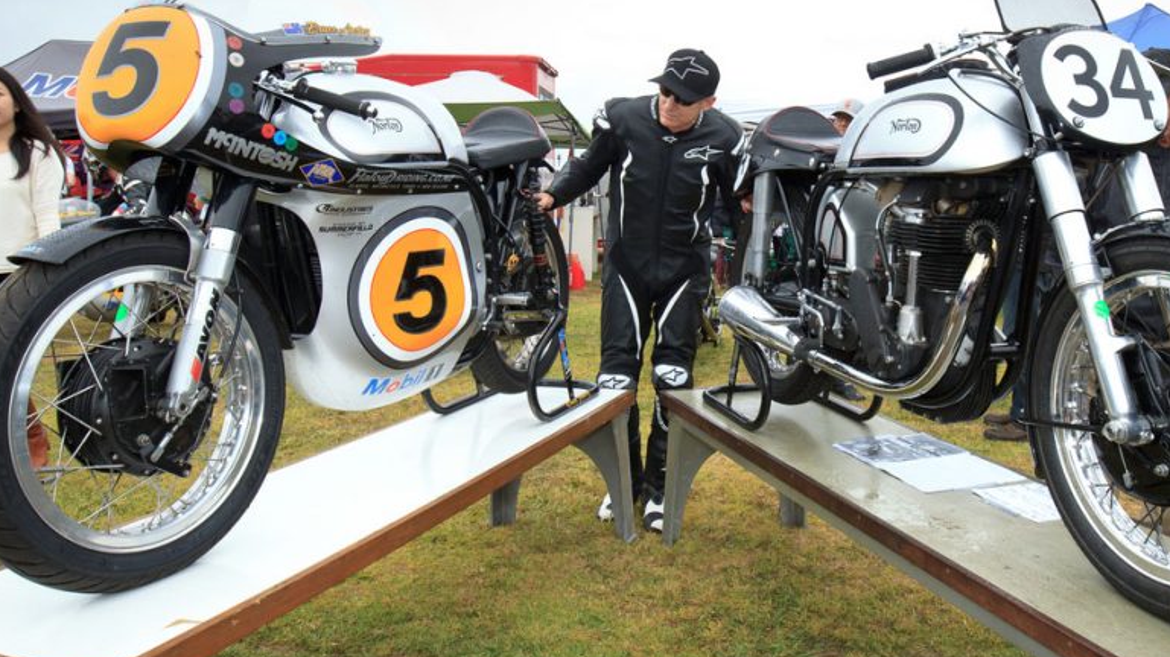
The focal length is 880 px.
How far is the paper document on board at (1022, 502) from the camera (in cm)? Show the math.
Edges: (974, 491), (1060, 521)
Physical size ≈ 23.2 cm
Size in pixels = sqrt((1060 - 974)^2 + (521 - 491)^2) = 91 px
Distance = focal length * physical size / size in pixels = 880 * 23.2 / 91 = 224.4 cm
